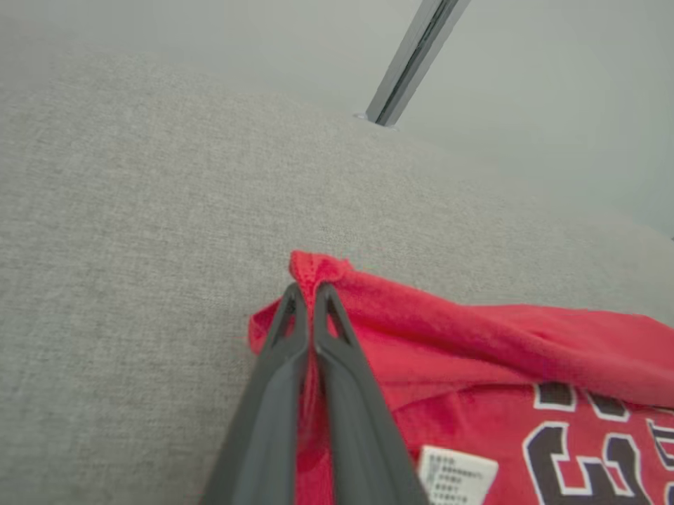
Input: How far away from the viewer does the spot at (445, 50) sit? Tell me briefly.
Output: Around 60.8 centimetres.
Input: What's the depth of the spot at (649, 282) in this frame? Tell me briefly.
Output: Depth: 35.1 centimetres.
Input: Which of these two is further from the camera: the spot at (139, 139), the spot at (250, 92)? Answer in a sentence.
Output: It would be the spot at (250, 92).
